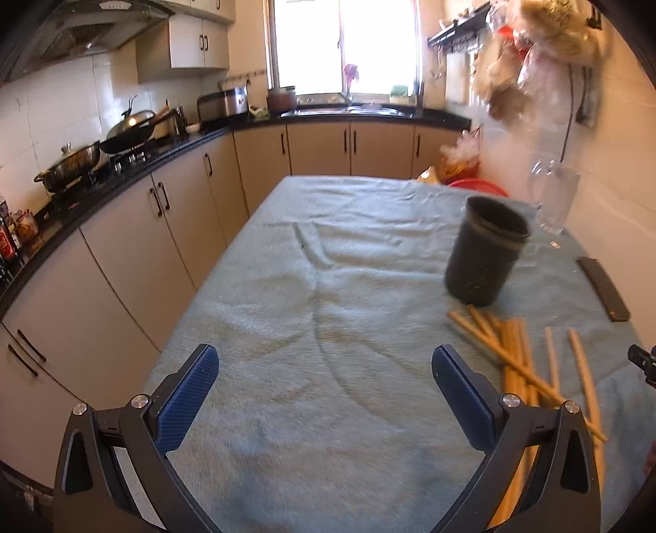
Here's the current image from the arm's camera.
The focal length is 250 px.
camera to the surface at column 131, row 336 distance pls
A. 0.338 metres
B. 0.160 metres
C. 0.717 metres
C
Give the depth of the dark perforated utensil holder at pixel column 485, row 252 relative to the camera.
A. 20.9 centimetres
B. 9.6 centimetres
A
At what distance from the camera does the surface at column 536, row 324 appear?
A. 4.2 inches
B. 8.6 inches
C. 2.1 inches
B
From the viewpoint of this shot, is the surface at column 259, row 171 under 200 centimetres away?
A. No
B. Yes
B
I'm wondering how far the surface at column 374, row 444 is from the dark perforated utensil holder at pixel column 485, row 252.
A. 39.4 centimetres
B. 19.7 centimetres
B
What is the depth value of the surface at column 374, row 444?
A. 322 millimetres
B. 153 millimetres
B
